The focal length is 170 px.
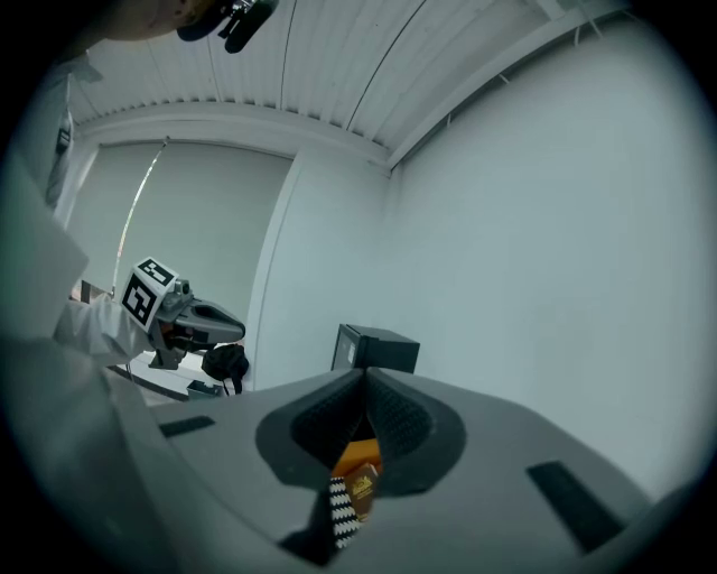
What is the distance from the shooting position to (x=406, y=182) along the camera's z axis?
4.934ft

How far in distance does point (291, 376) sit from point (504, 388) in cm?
147.4

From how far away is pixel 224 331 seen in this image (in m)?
0.234

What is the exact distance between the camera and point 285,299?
1.317 m

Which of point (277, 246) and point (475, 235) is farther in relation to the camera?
point (277, 246)

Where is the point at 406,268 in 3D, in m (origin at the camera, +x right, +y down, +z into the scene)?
(0.342, -0.135, 1.244)

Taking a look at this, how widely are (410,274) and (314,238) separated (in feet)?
2.833

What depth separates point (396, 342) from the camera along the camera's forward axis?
0.883m

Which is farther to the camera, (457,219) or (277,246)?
(277,246)

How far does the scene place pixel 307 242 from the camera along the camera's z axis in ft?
4.563

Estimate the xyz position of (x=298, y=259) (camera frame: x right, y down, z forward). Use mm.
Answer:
(-524, -226, 1362)

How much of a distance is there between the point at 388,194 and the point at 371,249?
639 mm

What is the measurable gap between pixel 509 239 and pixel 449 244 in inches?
13.64

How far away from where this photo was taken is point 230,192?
1278 mm

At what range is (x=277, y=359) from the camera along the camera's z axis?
1.273 m

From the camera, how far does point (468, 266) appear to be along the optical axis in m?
0.755

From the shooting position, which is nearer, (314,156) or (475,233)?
(475,233)

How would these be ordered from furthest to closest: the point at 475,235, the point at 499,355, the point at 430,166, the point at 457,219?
the point at 430,166 > the point at 457,219 > the point at 475,235 > the point at 499,355

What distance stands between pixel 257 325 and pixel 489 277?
1.571 metres

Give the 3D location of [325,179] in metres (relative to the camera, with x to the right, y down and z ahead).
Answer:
(-0.341, -1.026, 1.452)

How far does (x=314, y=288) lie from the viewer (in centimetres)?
140.1

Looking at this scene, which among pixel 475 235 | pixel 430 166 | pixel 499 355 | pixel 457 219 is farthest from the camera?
pixel 430 166

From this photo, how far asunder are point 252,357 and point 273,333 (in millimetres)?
276
